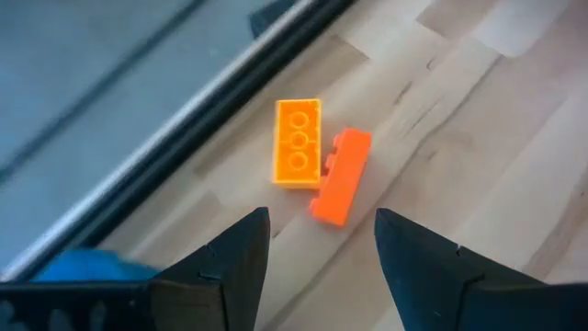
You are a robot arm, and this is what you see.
Q: Determine the displacement, expressed in the gripper frame, that brings the fingertips to the orange block near 297,130. A rough figure will do.
A: Left: 0 in; up: 0 in; forward: 5 in.
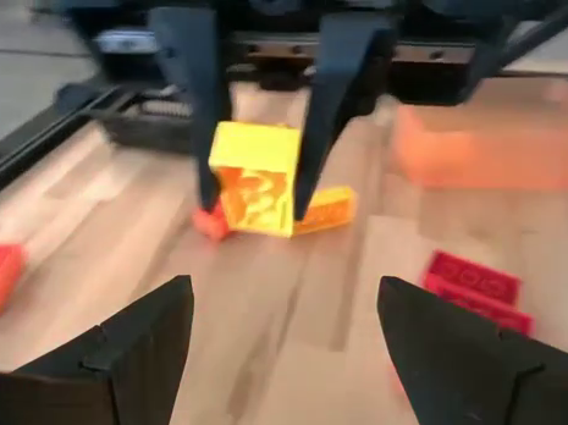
Q: Determine the displacement, expressed in the gripper frame, that brings the fingertips to the yellow block near 254,153.
(A) left: 0 in; down: 1 in; forward: 2 in
(B) left: 0 in; up: 1 in; forward: 2 in
A: (B)
